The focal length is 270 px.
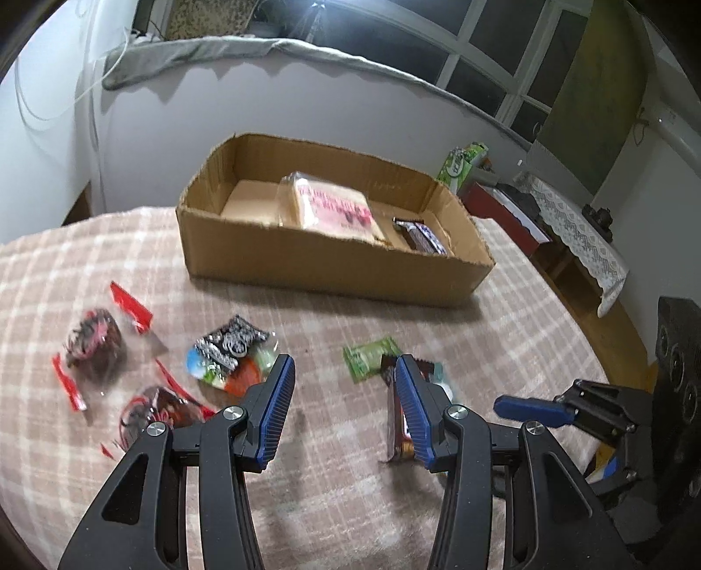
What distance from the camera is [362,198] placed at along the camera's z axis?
0.271 m

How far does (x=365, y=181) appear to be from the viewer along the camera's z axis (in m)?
0.309

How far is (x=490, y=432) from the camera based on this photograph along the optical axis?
0.206 ft

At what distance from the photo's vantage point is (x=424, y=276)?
0.666 feet

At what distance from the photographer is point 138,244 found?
0.189 m

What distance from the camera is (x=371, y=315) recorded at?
0.715ft

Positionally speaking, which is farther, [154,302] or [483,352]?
[483,352]

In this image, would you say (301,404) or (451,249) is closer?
(301,404)

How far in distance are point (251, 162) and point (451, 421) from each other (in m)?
0.309

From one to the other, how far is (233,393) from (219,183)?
0.202 metres

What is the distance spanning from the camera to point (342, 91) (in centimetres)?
54.3

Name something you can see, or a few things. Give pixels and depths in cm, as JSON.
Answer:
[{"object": "green sachet", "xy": [370, 358], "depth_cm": 18.7}, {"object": "cardboard box", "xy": [306, 267], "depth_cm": 18.8}, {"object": "red box", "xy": [503, 210], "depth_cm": 73.0}, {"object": "colourful pouch", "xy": [244, 377], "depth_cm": 14.3}, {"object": "chocolate bar", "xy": [423, 236], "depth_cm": 26.7}, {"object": "green carton", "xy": [460, 164], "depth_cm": 78.5}]

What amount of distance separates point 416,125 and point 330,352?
2.541 feet

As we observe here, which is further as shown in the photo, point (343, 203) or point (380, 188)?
point (380, 188)

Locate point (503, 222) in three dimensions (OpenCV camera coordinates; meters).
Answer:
(0.508, -0.224, 0.743)

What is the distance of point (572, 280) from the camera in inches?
43.81

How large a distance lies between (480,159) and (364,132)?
0.436 metres

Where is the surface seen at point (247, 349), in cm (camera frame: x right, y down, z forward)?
(-5.9, 3.5, 15.3)
